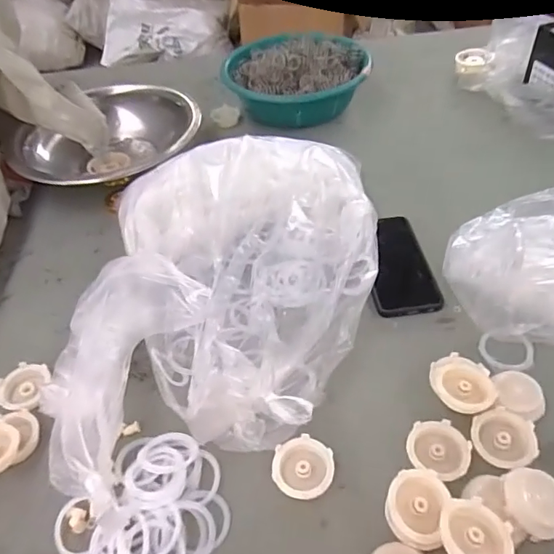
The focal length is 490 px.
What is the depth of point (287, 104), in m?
0.846
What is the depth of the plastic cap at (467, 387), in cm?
47.6
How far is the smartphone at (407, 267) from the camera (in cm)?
61.7
